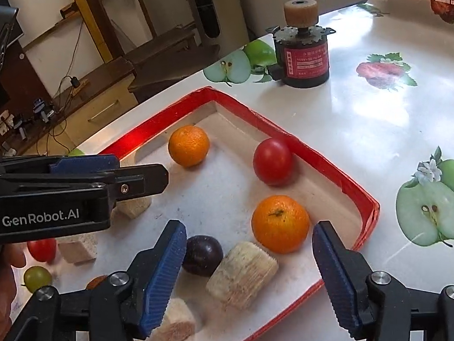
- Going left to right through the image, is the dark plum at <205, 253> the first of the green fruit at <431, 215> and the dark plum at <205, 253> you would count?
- yes
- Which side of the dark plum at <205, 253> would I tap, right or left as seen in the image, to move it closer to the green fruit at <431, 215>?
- left
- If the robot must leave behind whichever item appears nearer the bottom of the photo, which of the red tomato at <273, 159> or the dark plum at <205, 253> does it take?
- the red tomato
